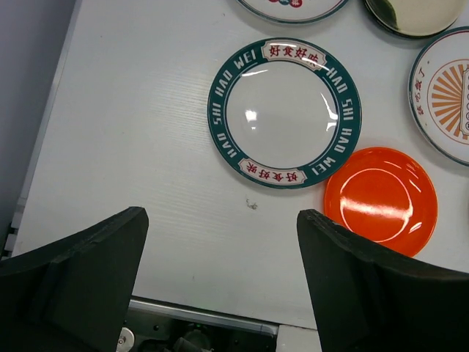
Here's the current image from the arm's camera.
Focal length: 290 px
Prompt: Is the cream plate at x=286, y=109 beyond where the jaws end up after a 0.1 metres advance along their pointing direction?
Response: yes

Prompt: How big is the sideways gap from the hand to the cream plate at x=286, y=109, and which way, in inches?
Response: right by 3 inches

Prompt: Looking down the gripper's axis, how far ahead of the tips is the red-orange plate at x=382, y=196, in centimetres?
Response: 14 centimetres

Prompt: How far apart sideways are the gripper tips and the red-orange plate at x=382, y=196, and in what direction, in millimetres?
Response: right by 202 millimetres

